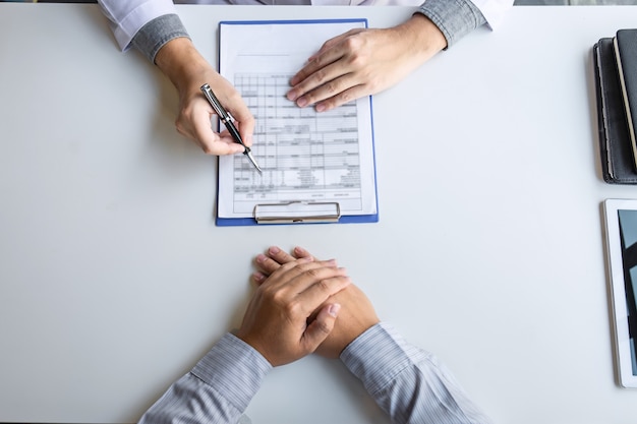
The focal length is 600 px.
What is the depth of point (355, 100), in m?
0.879
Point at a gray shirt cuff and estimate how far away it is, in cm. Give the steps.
Position in the image: (158, 35)
Edge pixels: (136, 48), (180, 20)
Apparent size = √((180 - 136)² + (48 - 20)²) = 52 px
True size ≈ 7.5 cm
Depth = focal length × true size / apparent size = 600 × 7.5 / 52 = 86.5 cm
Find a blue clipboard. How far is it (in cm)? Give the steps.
Position in the image: (300, 207)
Edge pixels: (294, 20), (302, 224)
Apparent size = √((302 - 294)² + (224 - 20)²) = 204 px
True size ≈ 28.2 cm
Depth = focal length × true size / apparent size = 600 × 28.2 / 204 = 82.9 cm
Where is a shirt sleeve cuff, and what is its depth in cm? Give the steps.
Position in the image: (379, 356)
Edge pixels: (346, 366), (429, 354)
Apparent size = √((429 - 346)² + (366 - 354)²) = 84 px
True size ≈ 10.9 cm
Depth = focal length × true size / apparent size = 600 × 10.9 / 84 = 77.9 cm
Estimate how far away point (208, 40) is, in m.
0.905
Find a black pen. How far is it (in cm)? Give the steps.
Position in the image: (227, 122)
Edge pixels: (204, 84), (261, 172)
Apparent size = √((261 - 204)² + (172 - 84)²) = 105 px
True size ≈ 14.3 cm
Depth = focal length × true size / apparent size = 600 × 14.3 / 105 = 81.7 cm
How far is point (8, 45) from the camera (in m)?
0.891
